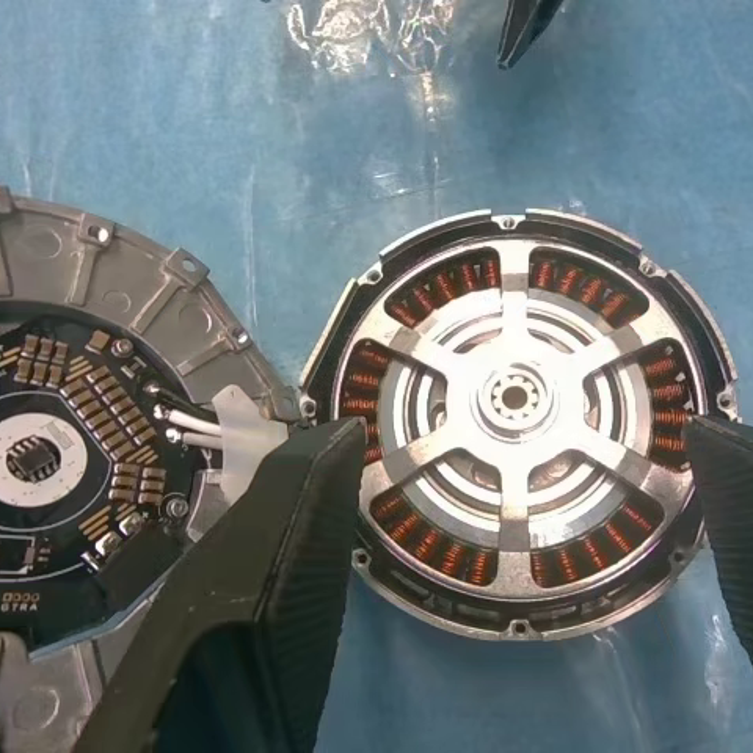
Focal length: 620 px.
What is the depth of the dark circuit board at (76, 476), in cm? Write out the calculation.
True size ≈ 5.4 cm
Opposite edges: (76, 317), (76, 631)
Size in pixels = 631 − 317 = 314 px
Depth = focal length × true size ÷ size in pixels = 620 × 5.4 ÷ 314 = 10.7 cm
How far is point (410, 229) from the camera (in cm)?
18.0
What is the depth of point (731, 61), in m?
0.193
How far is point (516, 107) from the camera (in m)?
0.192
